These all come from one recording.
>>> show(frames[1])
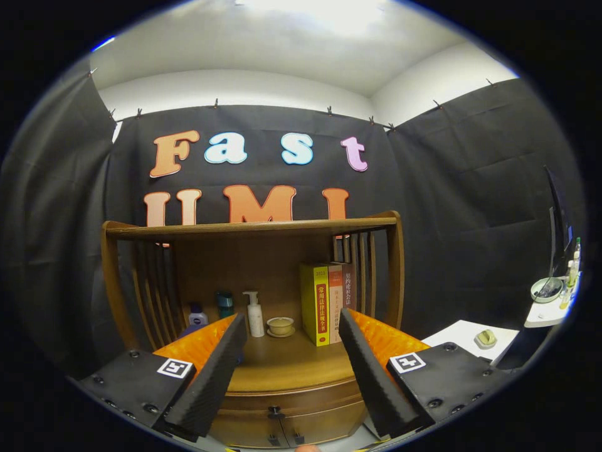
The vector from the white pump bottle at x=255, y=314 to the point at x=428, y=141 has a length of 176.5 centimeters.
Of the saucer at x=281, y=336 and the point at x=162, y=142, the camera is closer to the saucer at x=281, y=336.
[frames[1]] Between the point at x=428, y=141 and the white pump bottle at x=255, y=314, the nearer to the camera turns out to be the white pump bottle at x=255, y=314.
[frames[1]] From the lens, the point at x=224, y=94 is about 130.8 centimeters away.
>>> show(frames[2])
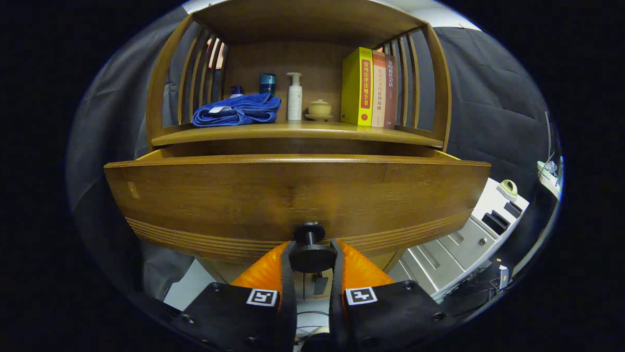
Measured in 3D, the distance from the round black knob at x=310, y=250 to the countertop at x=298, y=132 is 17.9 centimeters.
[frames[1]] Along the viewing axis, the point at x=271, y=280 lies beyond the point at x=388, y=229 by 24.3 centimeters.
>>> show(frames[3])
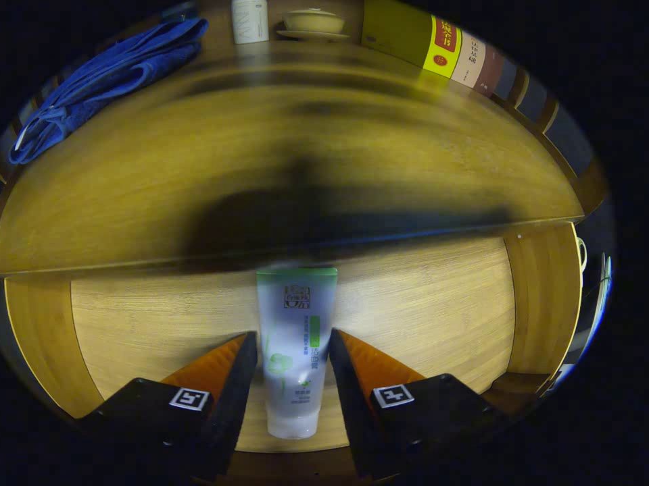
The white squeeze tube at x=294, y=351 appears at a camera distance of 12.3 centimeters.
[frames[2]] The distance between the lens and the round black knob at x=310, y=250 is 10.7 centimeters.
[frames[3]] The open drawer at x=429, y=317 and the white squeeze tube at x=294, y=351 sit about 11.3 centimeters from each other.
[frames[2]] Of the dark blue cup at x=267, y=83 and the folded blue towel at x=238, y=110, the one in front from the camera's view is the folded blue towel.
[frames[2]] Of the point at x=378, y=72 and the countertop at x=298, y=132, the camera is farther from the point at x=378, y=72.
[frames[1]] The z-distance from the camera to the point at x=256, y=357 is 44.5 centimeters.
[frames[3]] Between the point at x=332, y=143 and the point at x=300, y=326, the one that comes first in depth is the point at x=300, y=326.
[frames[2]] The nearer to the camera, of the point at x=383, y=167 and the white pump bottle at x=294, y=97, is the point at x=383, y=167.
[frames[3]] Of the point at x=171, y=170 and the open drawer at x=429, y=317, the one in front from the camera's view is the point at x=171, y=170.
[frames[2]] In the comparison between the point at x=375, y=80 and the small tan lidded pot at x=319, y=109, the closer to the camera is the point at x=375, y=80.
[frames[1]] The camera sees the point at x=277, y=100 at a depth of 145.8 centimeters.
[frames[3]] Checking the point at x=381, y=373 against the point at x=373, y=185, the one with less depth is the point at x=381, y=373.
